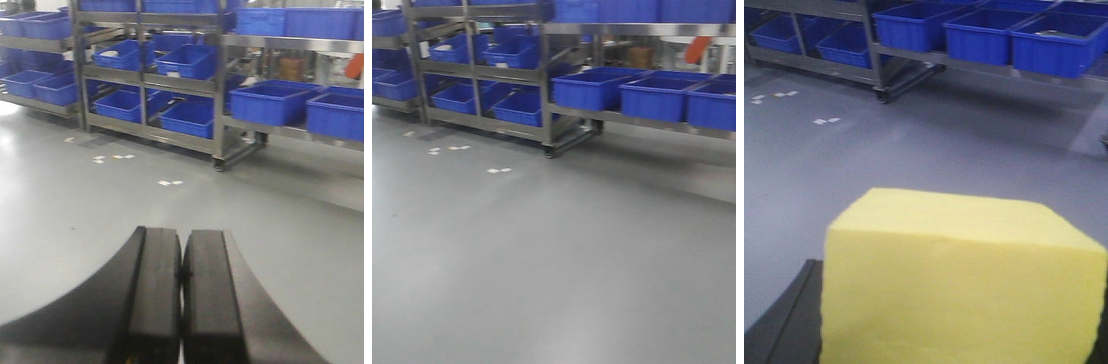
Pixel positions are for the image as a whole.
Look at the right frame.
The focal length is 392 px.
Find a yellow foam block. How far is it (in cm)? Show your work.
Position in the image: (962, 286)
Opposite edges: (822, 285), (1106, 285)
Size in pixels = 1106 - 822 = 284 px
Physical size ≈ 6.0 cm
Distance = focal length · physical size / size in pixels = 392 · 6.0 / 284 = 8.3 cm
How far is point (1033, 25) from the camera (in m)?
1.939
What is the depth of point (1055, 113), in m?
2.291
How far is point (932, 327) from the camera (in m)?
0.085
